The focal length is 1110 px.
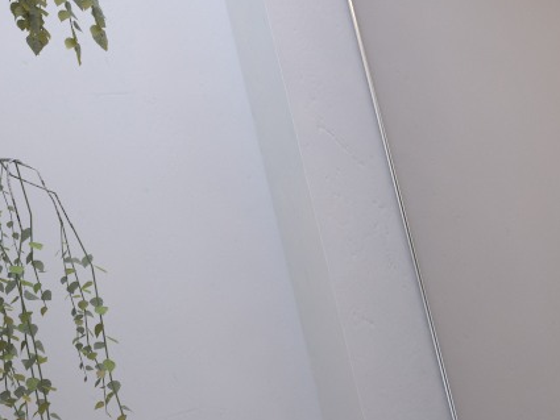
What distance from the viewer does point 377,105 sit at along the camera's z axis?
3.47 m

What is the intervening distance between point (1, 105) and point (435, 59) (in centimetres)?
109

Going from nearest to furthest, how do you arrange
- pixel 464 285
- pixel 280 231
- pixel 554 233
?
pixel 554 233, pixel 464 285, pixel 280 231

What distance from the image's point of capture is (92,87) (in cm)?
327

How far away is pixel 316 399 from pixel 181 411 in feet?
1.29

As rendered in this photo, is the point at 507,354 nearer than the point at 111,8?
Yes

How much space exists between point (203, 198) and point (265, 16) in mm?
551

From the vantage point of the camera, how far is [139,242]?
10.5ft

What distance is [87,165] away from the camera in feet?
10.5

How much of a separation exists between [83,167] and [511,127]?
43.1 inches

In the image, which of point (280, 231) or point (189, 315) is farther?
point (280, 231)

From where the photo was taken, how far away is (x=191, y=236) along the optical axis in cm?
327

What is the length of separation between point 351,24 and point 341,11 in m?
0.05

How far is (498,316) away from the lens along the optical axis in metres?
3.08

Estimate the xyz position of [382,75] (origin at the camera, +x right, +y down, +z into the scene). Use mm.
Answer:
(293, -405, 3437)

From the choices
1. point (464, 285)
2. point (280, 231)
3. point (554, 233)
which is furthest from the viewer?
point (280, 231)

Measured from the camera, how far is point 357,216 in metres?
3.32

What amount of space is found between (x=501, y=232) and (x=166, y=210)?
2.93 feet

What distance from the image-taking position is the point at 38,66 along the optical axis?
10.5ft

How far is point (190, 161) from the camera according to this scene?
334cm

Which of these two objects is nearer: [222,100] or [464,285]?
[464,285]

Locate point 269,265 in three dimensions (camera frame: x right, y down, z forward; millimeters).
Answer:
(-16, 157, 3359)

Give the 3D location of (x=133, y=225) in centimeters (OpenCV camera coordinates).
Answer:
(-35, 4, 320)
